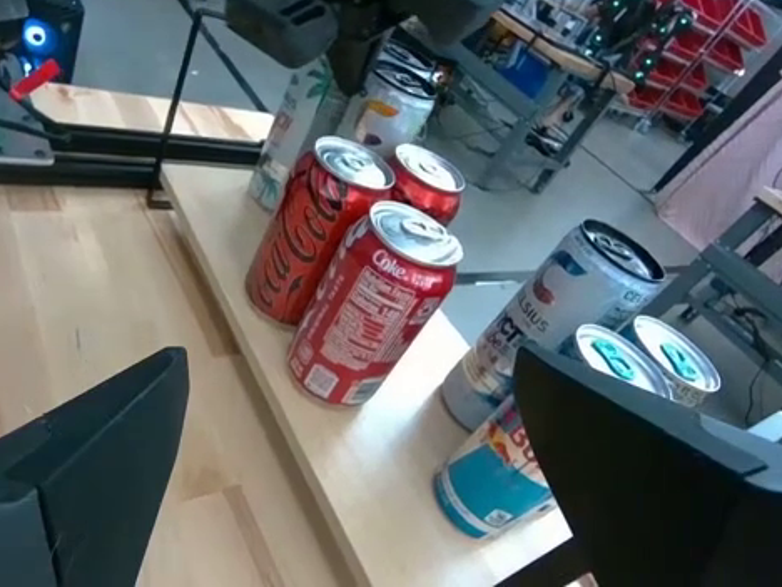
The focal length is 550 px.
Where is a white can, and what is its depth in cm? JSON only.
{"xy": [600, 278], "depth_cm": 29.7}
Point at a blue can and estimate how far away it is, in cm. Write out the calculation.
Position in the image: (492, 489)
Edges: (470, 436), (507, 529)
Size in pixels = sqrt((507 - 470)^2 + (529 - 436)^2) = 100 px
Actual size ≈ 5.5 cm
Distance = focal length * actual size / size in pixels = 550 * 5.5 / 100 = 30.2 cm
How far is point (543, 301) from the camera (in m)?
0.323
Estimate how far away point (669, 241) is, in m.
3.800
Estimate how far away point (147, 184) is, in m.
0.514
